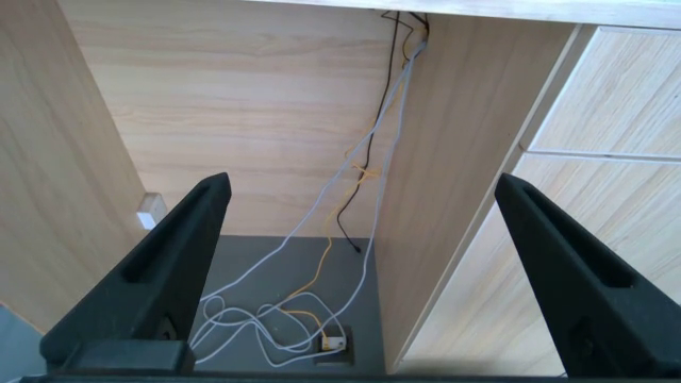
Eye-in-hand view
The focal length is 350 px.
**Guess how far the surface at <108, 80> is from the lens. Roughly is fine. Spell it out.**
thirty-three inches

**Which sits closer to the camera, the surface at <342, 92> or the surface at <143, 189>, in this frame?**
the surface at <342, 92>

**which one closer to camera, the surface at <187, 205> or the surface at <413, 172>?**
the surface at <187, 205>

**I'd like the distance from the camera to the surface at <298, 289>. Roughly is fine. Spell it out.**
forty-four inches

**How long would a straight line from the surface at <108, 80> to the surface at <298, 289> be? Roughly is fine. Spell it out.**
twenty-nine inches

